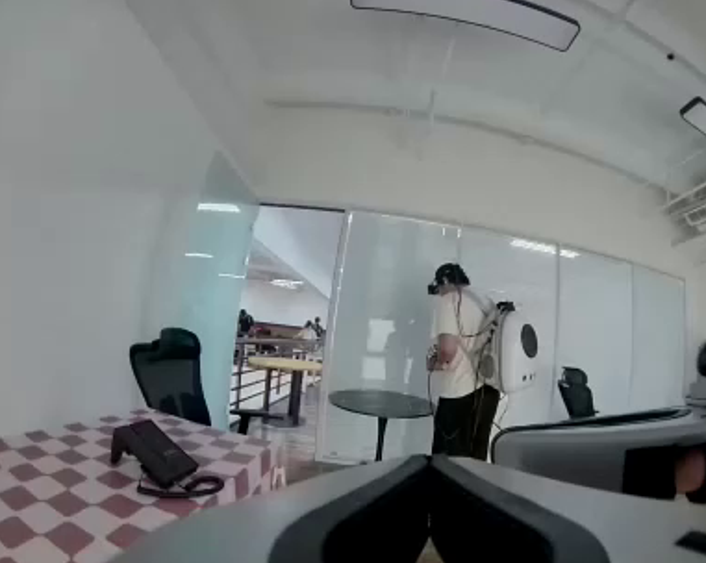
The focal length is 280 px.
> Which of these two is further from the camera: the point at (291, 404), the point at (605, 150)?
The point at (291, 404).
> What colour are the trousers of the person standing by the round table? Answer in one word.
Black
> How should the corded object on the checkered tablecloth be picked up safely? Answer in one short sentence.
Grip its body firmly and keep the coiled cord from snagging.
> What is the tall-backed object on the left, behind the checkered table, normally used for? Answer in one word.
Sitting
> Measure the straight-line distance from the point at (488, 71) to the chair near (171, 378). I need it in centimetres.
~323cm.
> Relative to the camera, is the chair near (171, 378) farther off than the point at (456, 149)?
No.
